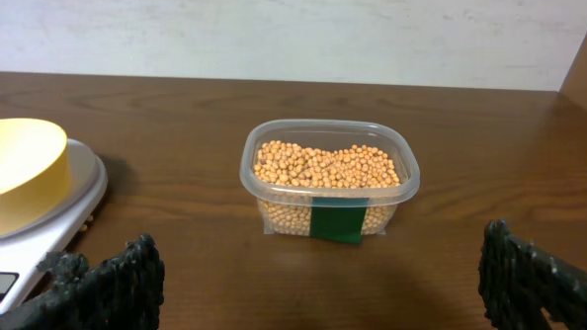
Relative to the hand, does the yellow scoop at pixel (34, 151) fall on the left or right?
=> Easy: left.
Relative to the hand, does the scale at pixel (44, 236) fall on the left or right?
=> Easy: left.
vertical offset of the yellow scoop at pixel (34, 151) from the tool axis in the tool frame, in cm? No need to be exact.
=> You'd move 5 cm down.
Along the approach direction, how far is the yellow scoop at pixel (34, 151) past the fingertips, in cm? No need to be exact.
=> About 19 cm, forward only.
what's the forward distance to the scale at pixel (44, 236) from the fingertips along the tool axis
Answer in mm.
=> Around 137 mm to go.
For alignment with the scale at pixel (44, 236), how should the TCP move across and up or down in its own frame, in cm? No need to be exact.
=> Move 22 cm left and 10 cm down.
